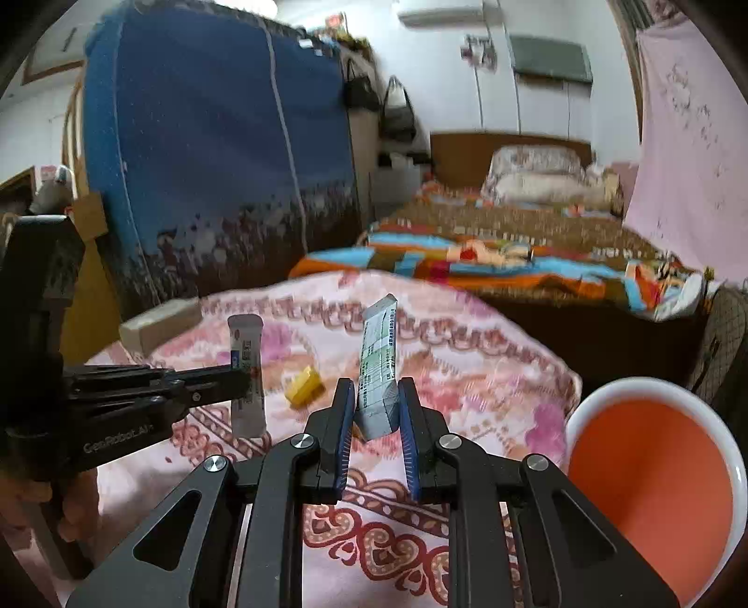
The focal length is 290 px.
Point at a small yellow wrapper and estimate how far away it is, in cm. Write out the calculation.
Position in the image: (305, 386)
Endpoints: (294, 377), (313, 401)
Span in pixels = sqrt((313 - 294)**2 + (401 - 377)**2) = 31 px
True span ~ 2.3 cm
Depth = focal length * true span / span in pixels = 290 * 2.3 / 31 = 21.5 cm
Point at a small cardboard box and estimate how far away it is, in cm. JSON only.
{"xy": [161, 325], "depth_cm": 32.7}
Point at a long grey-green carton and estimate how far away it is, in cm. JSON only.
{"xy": [380, 360], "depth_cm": 12.5}
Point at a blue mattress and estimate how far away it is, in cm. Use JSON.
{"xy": [211, 141], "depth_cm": 78.0}
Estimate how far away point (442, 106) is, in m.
1.992
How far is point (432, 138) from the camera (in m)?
2.123
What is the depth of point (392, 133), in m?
2.208
